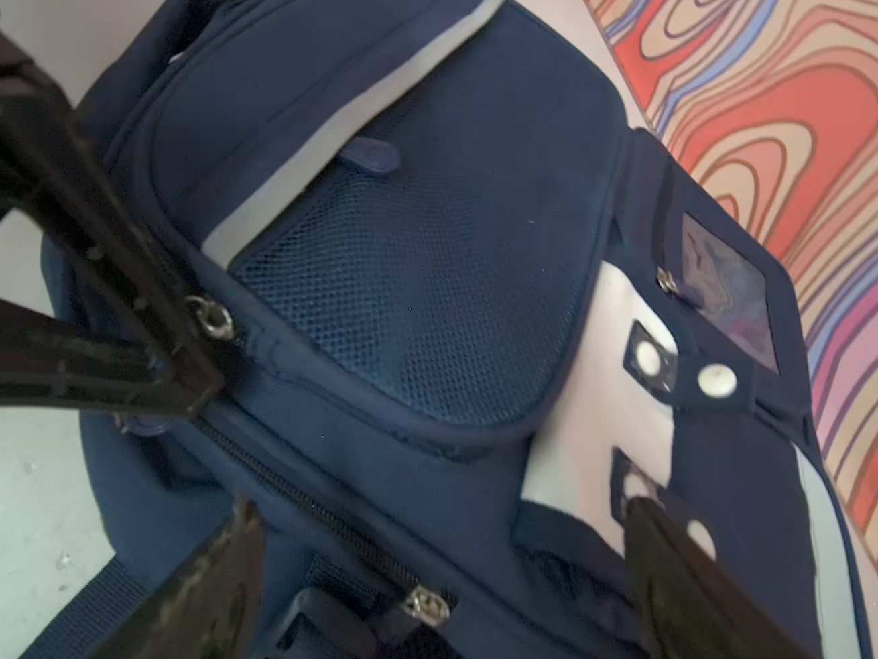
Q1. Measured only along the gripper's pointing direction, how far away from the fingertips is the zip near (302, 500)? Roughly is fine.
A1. 28 millimeters

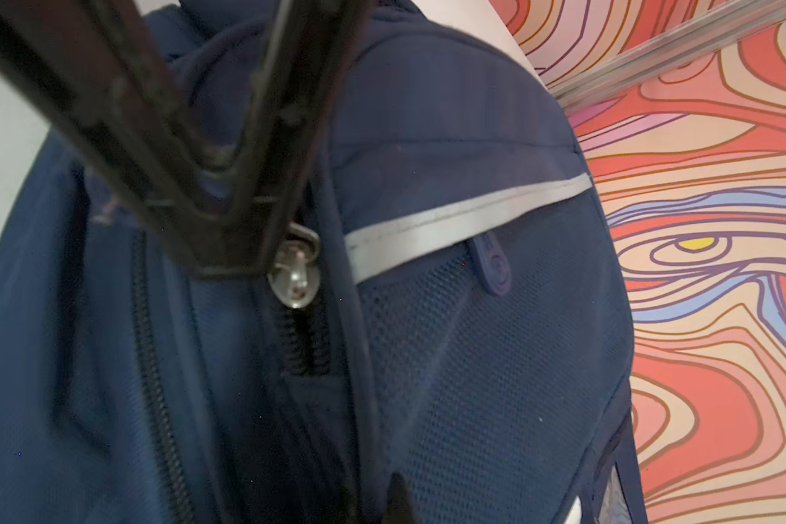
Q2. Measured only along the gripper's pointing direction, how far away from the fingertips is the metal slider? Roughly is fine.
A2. 14 millimeters

